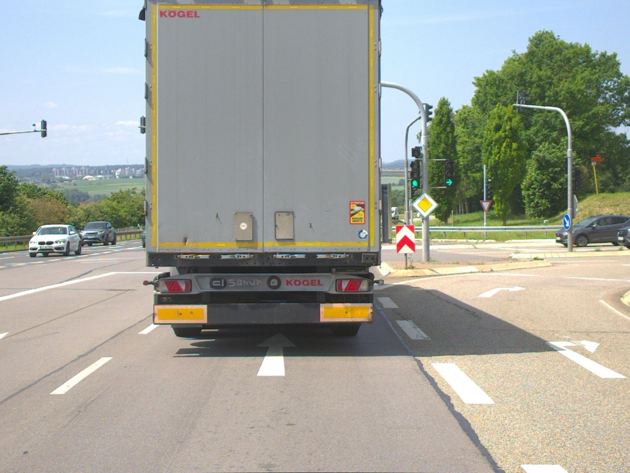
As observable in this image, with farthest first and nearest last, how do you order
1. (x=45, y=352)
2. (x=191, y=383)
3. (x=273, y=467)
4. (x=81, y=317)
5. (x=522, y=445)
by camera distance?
(x=81, y=317), (x=45, y=352), (x=191, y=383), (x=522, y=445), (x=273, y=467)

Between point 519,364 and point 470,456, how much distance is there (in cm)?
576

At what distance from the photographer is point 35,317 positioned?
20.6 metres

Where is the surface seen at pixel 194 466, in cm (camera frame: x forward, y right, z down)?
(836, -74, 142)

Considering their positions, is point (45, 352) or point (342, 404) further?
point (45, 352)

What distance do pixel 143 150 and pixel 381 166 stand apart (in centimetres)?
250

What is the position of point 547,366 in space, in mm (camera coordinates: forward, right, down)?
(14169, 2438, 1354)

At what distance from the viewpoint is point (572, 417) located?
1060cm

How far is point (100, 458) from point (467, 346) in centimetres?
835

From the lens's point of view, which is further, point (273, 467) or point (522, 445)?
point (522, 445)

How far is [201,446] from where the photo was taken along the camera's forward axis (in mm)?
9069

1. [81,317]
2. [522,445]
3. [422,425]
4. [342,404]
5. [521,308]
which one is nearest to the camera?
[522,445]

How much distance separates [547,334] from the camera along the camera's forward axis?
59.4ft

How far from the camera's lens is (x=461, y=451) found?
351 inches

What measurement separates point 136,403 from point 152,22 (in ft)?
14.9

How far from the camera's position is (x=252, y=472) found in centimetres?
824

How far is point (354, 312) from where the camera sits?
565 inches

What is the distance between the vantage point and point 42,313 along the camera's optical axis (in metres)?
21.3

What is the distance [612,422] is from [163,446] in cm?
353

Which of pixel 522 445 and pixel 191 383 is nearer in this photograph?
pixel 522 445

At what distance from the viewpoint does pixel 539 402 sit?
11431 millimetres

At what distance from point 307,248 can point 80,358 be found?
112 inches

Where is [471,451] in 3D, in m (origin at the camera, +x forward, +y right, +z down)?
(8.95, 1.04, 1.41)
